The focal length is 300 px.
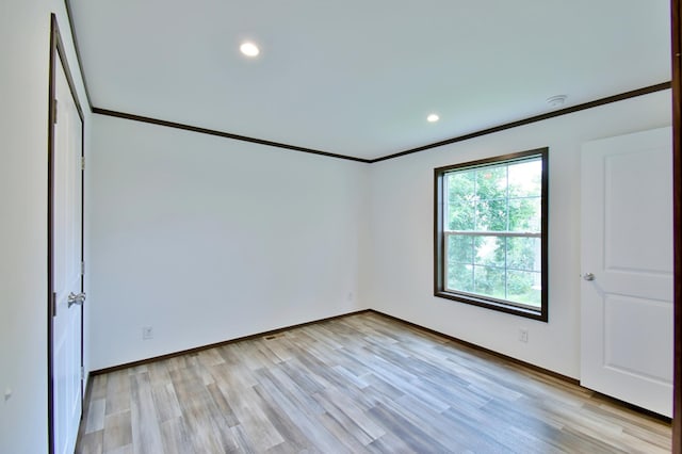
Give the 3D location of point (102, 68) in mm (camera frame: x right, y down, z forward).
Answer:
(-1630, -1083, 2061)

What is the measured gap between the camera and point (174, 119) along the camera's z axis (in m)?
2.99

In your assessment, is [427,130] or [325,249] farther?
[325,249]

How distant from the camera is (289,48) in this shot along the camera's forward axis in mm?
1806

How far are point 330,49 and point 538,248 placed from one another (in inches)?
102

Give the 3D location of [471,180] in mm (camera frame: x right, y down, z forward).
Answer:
(1529, -543, 3527)

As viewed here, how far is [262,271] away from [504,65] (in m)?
3.11

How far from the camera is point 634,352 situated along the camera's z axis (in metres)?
2.24

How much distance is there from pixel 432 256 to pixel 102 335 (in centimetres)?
356

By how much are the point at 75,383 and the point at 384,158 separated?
161 inches

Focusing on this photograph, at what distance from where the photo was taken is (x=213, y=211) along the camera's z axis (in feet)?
10.9

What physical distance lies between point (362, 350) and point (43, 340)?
276 cm

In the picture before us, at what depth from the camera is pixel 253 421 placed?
2139mm

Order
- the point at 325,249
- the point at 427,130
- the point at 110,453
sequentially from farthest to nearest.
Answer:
the point at 325,249 > the point at 427,130 > the point at 110,453

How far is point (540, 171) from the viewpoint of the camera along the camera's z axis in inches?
113

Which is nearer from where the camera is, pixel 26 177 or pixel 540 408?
pixel 26 177

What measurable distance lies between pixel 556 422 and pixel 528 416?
175mm

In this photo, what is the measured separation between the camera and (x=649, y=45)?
1757 mm

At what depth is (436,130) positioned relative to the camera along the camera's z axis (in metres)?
3.30

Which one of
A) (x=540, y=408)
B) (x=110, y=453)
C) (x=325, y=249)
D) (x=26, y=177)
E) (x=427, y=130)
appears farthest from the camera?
(x=325, y=249)

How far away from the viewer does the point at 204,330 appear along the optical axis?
328 cm

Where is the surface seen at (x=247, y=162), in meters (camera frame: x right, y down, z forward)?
(-1.11, -0.77, 3.58)

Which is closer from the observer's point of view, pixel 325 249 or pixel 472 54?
pixel 472 54
